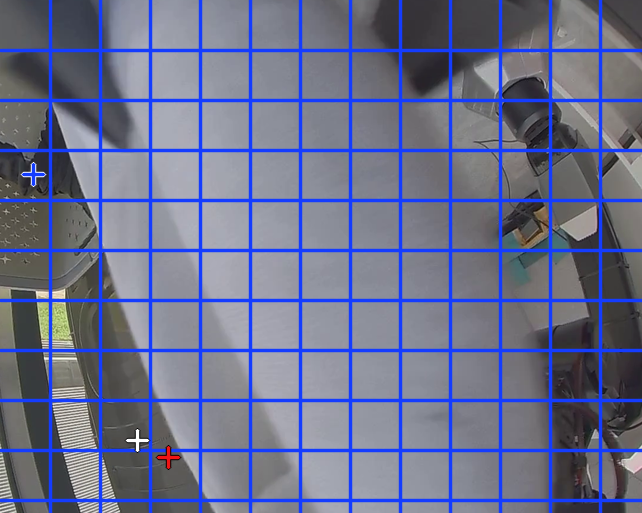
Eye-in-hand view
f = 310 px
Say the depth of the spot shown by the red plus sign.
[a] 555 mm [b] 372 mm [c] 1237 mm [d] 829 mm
b
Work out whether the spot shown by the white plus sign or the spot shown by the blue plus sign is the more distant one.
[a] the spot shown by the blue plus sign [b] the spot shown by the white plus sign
b
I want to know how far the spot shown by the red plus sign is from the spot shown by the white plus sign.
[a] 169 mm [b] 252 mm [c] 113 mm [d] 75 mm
d
